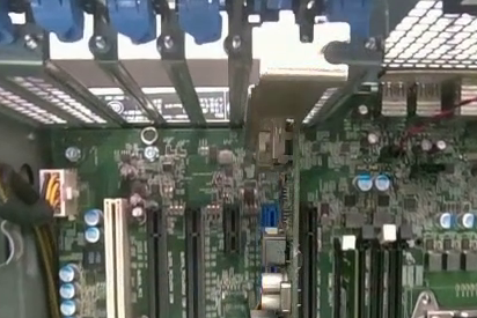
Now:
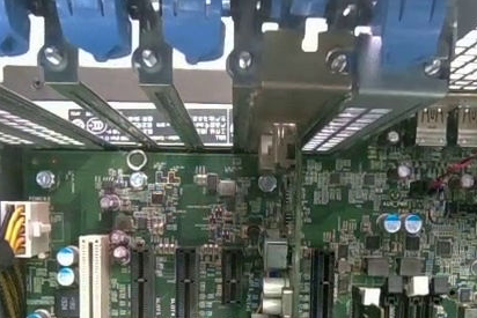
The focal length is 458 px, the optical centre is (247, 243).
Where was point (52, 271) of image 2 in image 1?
[80, 231]
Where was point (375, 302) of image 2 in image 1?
[352, 247]
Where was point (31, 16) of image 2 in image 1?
[85, 14]
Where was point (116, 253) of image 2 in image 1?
[134, 213]
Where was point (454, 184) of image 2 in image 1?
[417, 149]
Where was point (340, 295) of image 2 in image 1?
[324, 246]
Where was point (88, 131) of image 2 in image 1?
[111, 110]
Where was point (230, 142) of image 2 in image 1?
[227, 119]
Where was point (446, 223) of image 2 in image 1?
[411, 183]
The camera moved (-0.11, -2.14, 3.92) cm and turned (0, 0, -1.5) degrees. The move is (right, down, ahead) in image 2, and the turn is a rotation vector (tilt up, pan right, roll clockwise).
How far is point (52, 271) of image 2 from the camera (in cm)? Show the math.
In image 1: (80, 231)
Lens distortion: small
With the camera's turn undone = (80, 231) rotated by (0, 0, 1.5) degrees = (80, 227)
Disparity in y = 227 - 271 = -44 px
Pixels from centre = 227 - 243 = -16 px
Depth = (focal length × move down - pixels from centre × move ahead) / disparity = (458 × (-2.14) - (-16) × 3.92) / (-44) = (-980.12 - (-62.72)) / (-44) = -917.4 / (-44) = 20.8 cm
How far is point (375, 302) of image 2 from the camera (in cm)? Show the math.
In image 1: (352, 247)
Lens distortion: small
With the camera's turn undone = (352, 247) rotated by (0, 0, 1.5) degrees = (352, 250)
Disparity in y = 250 - 302 = -52 px
Pixels from centre = 250 - 243 = 7 px
Depth = (focal length × move down - pixels from centre × move ahead) / disparity = (458 × (-2.14) - 7 × 3.92) / (-52) = (-980.12 - 27.44) / (-52) = -1007.56 / (-52) = 19.4 cm
